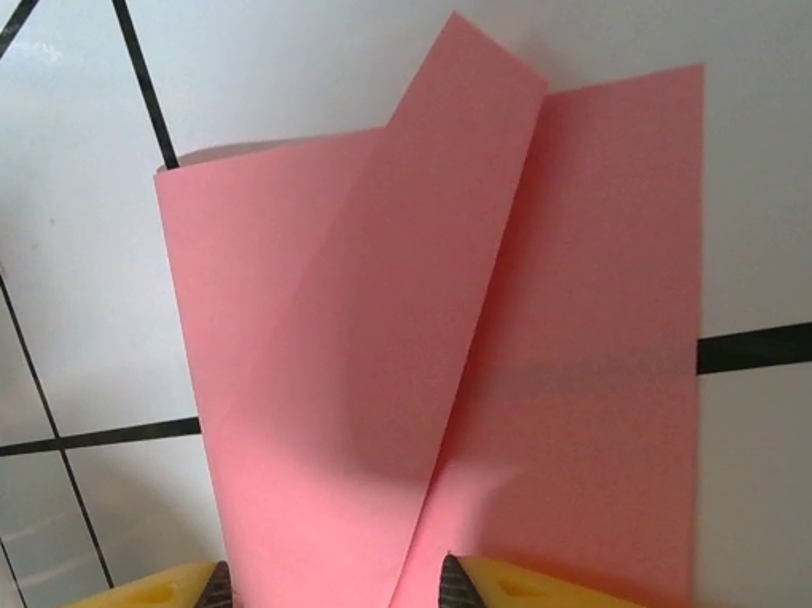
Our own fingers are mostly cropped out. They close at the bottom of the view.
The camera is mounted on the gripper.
[request] For pointing straight at the paper near column 566, row 479, is the needed shift up or down in the camera frame?
[reply] up
[request] For alignment with the paper near column 566, row 479, is a rightward move of the end effector required?
[reply] Yep
